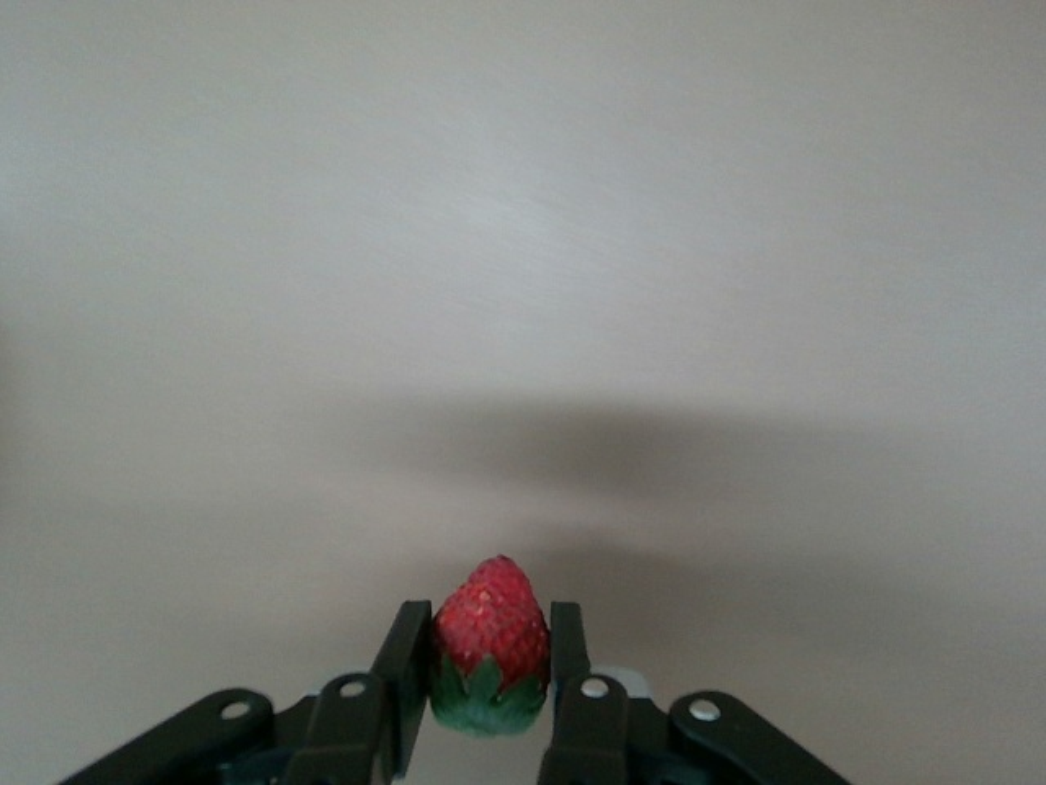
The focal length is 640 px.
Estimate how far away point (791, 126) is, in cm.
22.9
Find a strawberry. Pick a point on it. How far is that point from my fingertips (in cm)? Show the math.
Where the fingertips would meet: at (488, 639), depth ~ 16.4 cm
Strawberry: at (487, 645), depth ~ 13.6 cm
Forward = object depth - fingertip depth = 13.6 - 16.4 = -2.8 cm
Right of the fingertips ~ 0.2 cm
Down from the fingertips ~ -1.0 cm
Distance = sqrt(forward**2 + right**2 + down**2) = sqrt((-2.8)**2 + 0.2**2 + (-1.0)**2) = 3.0 cm
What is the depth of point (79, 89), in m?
0.246
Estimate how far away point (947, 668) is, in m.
0.247
